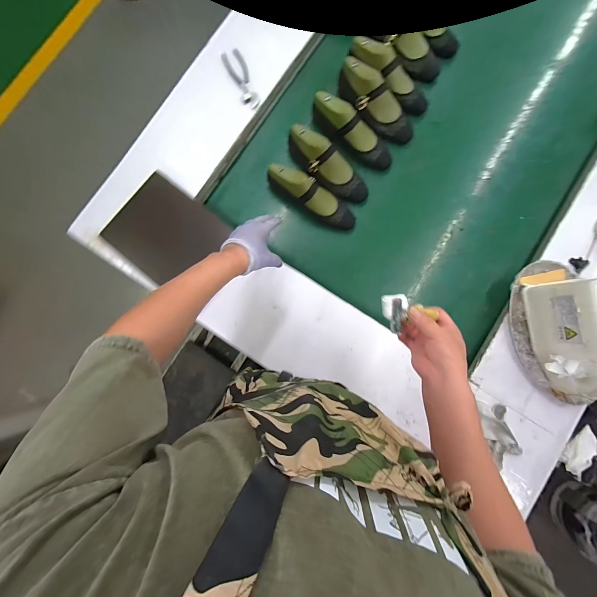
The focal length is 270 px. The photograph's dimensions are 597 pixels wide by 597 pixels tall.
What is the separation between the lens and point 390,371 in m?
0.66

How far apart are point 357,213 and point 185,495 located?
0.74m

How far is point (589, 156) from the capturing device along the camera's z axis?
73.7cm

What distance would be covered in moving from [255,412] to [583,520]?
164.6cm

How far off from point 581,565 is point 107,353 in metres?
1.98

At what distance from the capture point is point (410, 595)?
0.16m

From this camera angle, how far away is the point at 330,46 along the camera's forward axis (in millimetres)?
790

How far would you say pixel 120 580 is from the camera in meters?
0.14

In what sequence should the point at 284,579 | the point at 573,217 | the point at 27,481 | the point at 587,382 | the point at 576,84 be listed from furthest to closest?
the point at 576,84 → the point at 573,217 → the point at 587,382 → the point at 27,481 → the point at 284,579

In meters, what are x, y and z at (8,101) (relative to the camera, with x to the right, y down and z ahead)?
(-1.870, -1.269, 1.740)

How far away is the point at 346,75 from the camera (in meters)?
0.74

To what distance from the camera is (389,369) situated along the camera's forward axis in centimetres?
65.4

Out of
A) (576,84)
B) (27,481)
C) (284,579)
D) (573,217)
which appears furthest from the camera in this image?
(576,84)

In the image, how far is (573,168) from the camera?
748 mm

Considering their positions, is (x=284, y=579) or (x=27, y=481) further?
(x=27, y=481)

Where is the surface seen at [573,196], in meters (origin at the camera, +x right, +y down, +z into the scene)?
(0.716, -0.265, 0.701)

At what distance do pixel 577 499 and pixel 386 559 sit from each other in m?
1.67

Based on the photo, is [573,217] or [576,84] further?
[576,84]

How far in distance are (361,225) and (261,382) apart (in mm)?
504

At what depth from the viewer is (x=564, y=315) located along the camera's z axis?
1.764 ft

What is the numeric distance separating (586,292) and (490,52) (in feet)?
2.82

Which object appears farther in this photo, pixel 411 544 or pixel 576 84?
pixel 576 84

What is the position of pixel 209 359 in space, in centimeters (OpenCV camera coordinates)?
(-38.0, 26.1, 115.1)
